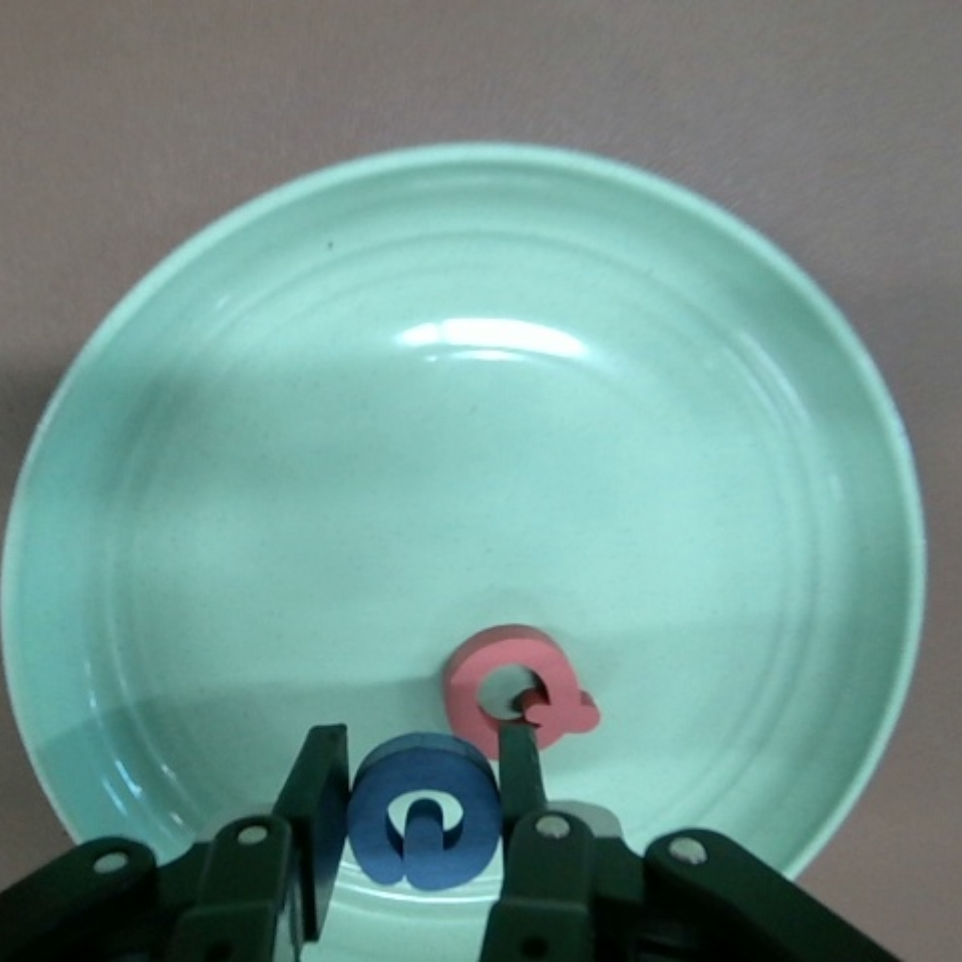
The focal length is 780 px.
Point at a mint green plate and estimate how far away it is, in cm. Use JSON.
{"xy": [227, 522], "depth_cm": 17.5}
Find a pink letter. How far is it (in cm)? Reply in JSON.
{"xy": [516, 686], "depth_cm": 19.0}
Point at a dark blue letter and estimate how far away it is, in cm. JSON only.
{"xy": [421, 810], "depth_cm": 14.7}
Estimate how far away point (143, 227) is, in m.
0.166
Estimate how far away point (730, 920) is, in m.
0.094
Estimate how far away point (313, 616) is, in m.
0.182
